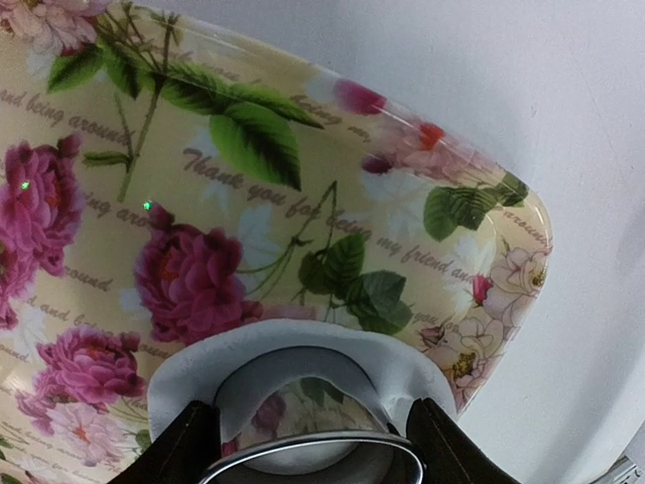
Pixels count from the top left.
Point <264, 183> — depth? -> That's 6.4 centimeters.
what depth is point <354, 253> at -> 7.2 centimeters, roughly.
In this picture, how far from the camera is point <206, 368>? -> Its depth is about 7.3 centimeters.
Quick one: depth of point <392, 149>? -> Close to 6.6 centimeters.
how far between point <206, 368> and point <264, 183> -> They're about 4.3 centimeters apart.
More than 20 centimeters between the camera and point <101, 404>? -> No
